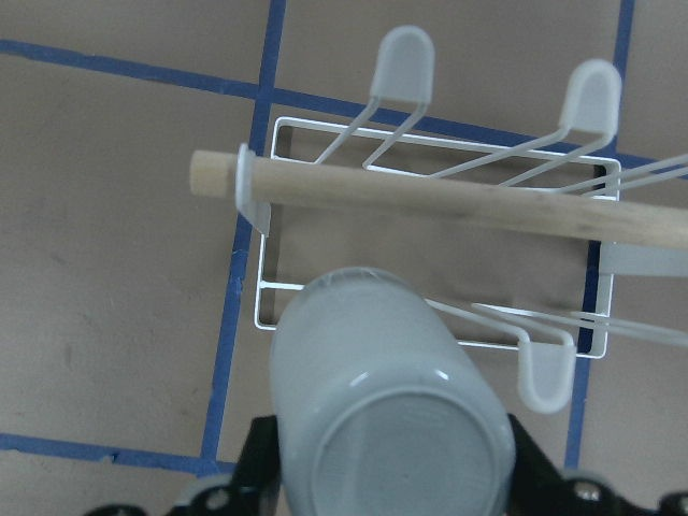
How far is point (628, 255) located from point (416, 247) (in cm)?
12.9

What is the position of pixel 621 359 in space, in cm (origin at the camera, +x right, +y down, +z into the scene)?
(18.3, 6.7, 33.1)

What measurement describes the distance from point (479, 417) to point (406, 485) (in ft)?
0.081

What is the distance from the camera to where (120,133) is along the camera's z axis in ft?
1.001

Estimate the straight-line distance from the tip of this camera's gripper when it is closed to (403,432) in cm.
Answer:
4.2

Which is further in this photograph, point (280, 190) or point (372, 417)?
point (280, 190)

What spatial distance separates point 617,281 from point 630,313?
2.3 centimetres

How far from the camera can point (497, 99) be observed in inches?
12.78

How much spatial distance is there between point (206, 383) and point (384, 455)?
0.213m

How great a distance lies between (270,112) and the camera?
31.3 centimetres

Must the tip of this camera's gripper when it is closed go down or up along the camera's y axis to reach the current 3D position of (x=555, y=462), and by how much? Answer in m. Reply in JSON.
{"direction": "down", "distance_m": 0.077}

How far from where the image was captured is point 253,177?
0.142 meters

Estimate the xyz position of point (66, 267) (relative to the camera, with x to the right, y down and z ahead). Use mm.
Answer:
(-169, 5, 302)

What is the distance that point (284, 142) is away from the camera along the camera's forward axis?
312 millimetres

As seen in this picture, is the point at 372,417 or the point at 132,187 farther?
the point at 132,187

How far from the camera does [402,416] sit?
0.120 m

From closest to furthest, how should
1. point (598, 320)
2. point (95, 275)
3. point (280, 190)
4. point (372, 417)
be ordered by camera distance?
point (372, 417) < point (280, 190) < point (95, 275) < point (598, 320)

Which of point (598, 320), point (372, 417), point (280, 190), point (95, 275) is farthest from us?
point (598, 320)

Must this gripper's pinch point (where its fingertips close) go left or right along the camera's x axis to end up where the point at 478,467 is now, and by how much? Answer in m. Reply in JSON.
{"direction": "right", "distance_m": 0.021}

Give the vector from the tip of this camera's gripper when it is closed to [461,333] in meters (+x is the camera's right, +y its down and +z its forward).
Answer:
(0.062, -0.009, 0.161)

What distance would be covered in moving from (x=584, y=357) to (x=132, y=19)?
0.357 meters

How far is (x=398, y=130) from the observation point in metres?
0.313

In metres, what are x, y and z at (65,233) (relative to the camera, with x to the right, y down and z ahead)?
(-0.170, -0.015, 0.302)

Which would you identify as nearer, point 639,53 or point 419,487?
point 419,487

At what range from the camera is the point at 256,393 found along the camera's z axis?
312 mm

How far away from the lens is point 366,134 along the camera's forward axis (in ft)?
1.025

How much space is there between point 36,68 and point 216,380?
0.717ft
